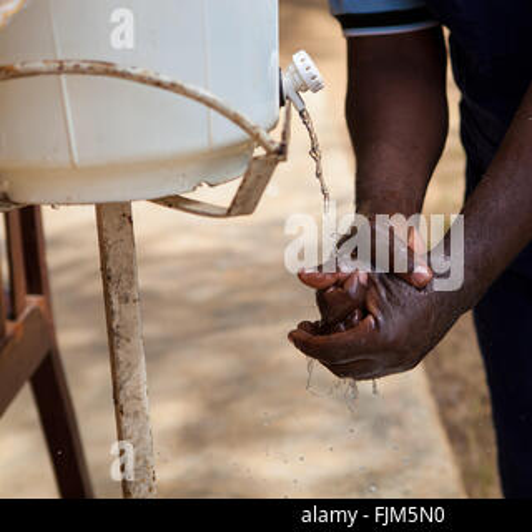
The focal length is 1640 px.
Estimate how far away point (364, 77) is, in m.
2.039
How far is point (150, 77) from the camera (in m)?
1.401
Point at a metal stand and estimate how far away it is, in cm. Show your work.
Position in the image: (127, 346)
Endpoints: (113, 203), (140, 496)
Size in the image = √((140 - 113)² + (496 - 203)²) = 294 px
True size ≈ 30.0 cm
Distance = focal length · true size / size in the image = 1640 · 30.0 / 294 = 167.3 cm
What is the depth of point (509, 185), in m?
1.731
